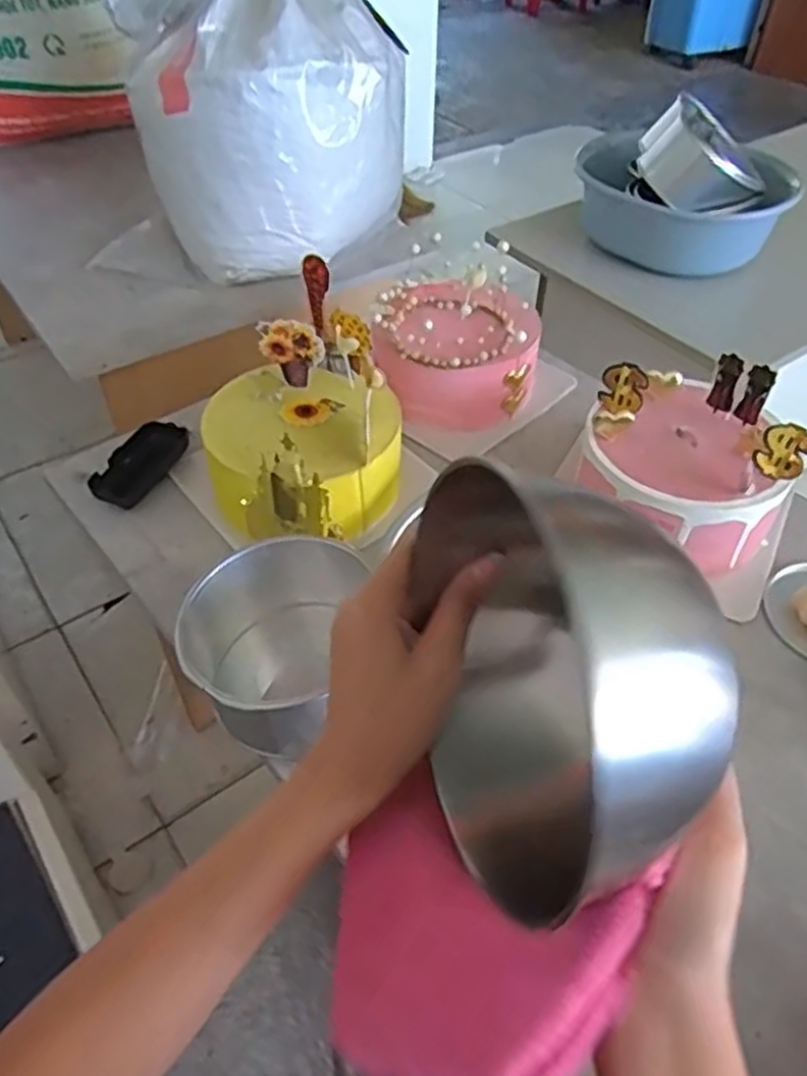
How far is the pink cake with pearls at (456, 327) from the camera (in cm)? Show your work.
Opposite edges: (479, 246), (479, 430)
Real size ≈ 19.8 cm
Apparent size = 430 - 246 = 184 px
Focal length ≈ 750 px
Depth = focal length · real size / apparent size = 750 · 19.8 / 184 = 80.7 cm
